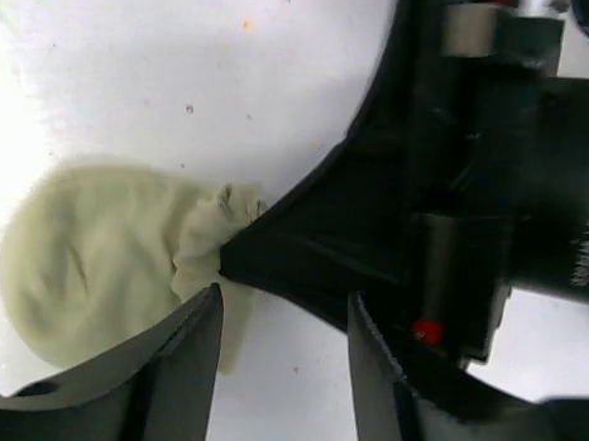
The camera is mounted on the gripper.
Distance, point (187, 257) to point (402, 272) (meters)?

0.095

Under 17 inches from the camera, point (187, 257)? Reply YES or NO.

YES

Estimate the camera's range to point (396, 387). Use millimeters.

76

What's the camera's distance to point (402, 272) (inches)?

5.4

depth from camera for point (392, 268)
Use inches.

5.8

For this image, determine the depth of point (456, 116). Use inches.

4.4

